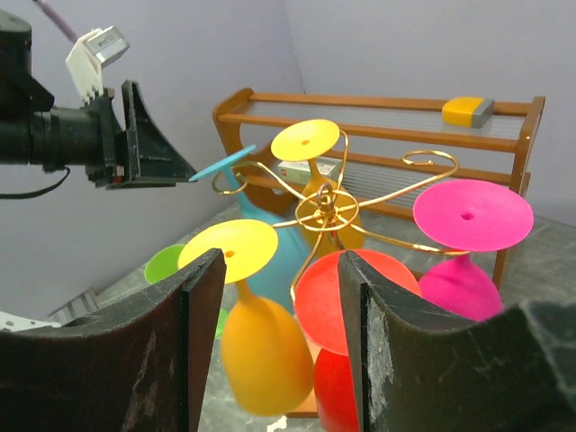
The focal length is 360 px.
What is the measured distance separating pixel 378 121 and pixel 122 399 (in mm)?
495

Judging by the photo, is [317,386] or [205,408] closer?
[317,386]

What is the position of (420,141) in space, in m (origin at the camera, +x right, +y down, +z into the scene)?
(0.152, -0.087, 0.426)

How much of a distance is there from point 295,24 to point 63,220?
696 mm

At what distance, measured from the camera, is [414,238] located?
27.56 inches

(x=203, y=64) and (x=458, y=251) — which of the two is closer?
(x=458, y=251)

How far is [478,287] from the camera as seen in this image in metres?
0.28

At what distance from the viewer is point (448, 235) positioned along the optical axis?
0.24 metres

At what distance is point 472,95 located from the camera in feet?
2.17

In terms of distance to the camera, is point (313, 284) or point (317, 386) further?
point (317, 386)

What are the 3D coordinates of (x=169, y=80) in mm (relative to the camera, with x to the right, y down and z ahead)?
(-266, -283, 748)

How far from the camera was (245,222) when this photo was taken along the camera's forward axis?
11.44 inches

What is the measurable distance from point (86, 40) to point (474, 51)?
599mm

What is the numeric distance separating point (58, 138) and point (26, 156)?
0.097ft

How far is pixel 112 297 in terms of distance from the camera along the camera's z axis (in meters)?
0.77

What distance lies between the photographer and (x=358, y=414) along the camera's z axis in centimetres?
10.9

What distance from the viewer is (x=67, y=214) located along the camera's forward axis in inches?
27.84

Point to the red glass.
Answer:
(322,301)
